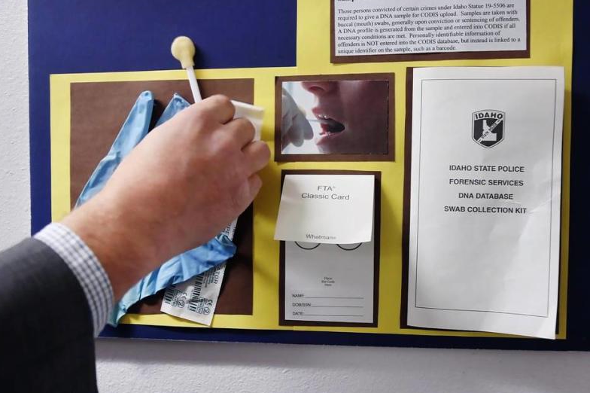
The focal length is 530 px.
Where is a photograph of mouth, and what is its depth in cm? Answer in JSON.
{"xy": [334, 117], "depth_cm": 47.7}
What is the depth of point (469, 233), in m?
0.463
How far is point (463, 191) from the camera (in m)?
0.463
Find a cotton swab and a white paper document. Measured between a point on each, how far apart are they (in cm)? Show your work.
Cotton swab: pixel (187, 62), depth ≈ 47.7 cm
White paper document: pixel (485, 200), depth ≈ 46.1 cm
Offset across the image ≈ 29.3 cm
Depth offset = 47.7 - 46.1 = 1.6 cm
Total distance = √(offset across the image² + depth offset²) = √(29.3² + 1.6²) = 29.3 cm
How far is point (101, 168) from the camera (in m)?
0.493
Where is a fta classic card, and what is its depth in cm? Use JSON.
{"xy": [326, 208], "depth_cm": 46.7}
